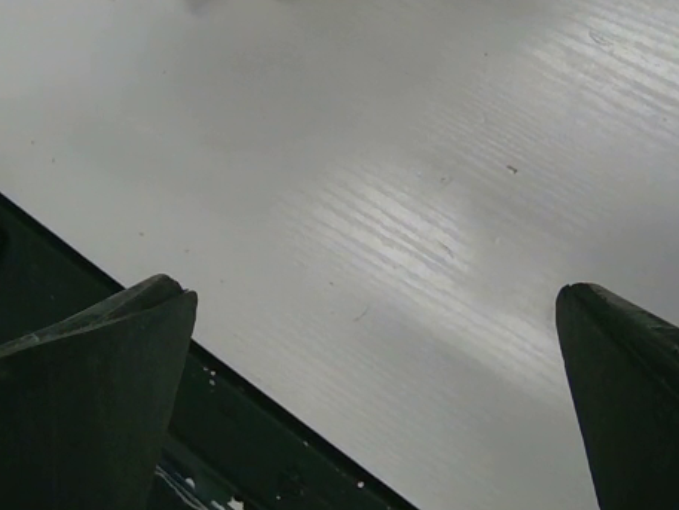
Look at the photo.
The camera is separated from pixel (663,159) by 0.218 metres.
Pixel (73,234) lies at roughly 0.347 metres from the camera.
The camera sees pixel (48,164) at a depth of 0.351 metres.
